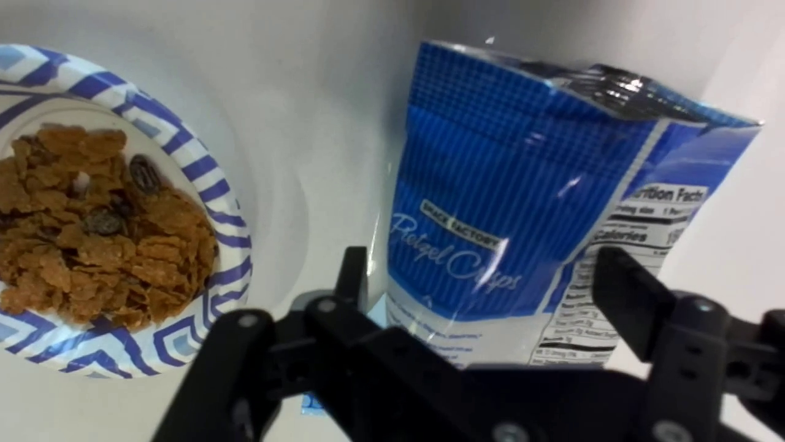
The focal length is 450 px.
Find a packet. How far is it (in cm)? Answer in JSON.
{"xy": [565, 161], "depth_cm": 13.2}
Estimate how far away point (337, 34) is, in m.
0.180
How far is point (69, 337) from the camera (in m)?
0.219
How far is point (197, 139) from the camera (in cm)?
16.7
